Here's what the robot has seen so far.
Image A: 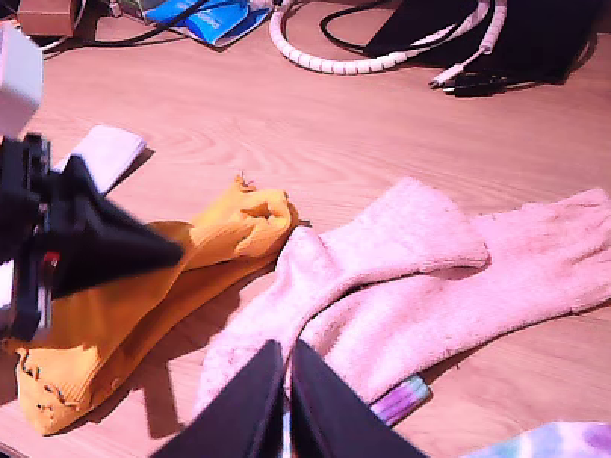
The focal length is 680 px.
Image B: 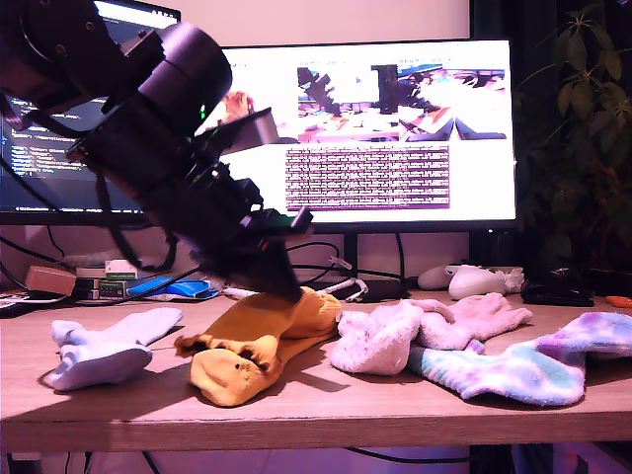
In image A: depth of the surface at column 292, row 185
approximately 53 centimetres
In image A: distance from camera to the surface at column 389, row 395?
approximately 37 centimetres
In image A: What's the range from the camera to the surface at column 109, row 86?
approximately 68 centimetres
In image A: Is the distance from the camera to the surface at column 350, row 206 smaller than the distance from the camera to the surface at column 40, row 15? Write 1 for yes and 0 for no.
1
